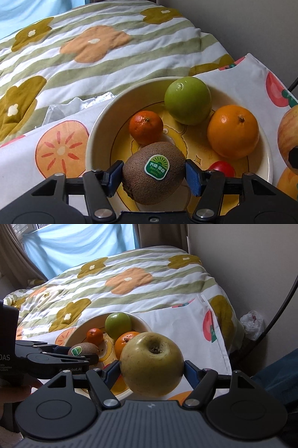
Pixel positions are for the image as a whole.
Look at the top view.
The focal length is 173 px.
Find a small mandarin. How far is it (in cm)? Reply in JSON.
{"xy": [146, 127], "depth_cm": 17.2}
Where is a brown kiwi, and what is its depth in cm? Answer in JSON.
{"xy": [153, 174], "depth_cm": 12.4}
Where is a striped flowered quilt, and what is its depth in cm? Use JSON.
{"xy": [88, 51], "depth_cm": 56.4}
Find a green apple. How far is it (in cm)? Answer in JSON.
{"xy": [187, 100], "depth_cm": 17.8}
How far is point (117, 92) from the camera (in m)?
0.472
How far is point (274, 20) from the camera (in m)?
0.473
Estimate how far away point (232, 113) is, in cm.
16.2
